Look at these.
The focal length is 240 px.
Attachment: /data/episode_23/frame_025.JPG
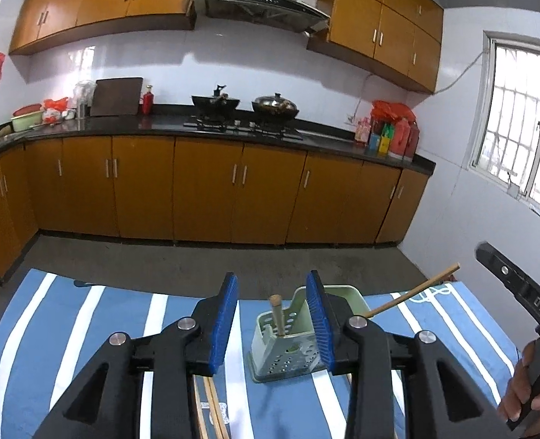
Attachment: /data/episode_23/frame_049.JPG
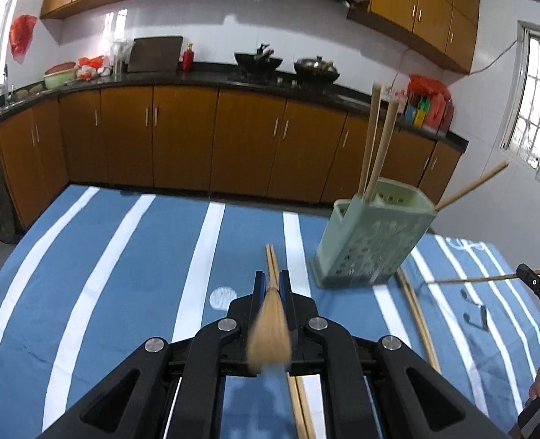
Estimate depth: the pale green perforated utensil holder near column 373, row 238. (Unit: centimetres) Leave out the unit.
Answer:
26
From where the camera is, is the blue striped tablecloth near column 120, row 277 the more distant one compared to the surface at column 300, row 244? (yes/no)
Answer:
no
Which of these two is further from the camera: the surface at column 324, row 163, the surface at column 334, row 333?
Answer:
surface at column 324, row 163
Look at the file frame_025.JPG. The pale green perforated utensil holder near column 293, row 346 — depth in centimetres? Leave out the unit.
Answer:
24
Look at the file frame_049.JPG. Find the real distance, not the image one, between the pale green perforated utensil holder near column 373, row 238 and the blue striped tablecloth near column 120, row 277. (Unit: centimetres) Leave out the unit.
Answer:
31
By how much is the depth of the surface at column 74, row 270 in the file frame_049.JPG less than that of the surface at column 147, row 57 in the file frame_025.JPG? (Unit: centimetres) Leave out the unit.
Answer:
105
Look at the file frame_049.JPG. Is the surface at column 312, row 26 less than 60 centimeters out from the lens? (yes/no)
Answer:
no
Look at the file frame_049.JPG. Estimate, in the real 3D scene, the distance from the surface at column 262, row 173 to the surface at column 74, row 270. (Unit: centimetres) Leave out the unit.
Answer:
131
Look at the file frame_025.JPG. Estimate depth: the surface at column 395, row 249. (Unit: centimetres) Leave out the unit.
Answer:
199
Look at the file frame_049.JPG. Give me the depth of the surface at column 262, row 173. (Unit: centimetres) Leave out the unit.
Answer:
147
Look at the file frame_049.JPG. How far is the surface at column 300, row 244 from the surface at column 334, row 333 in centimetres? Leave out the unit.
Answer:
30
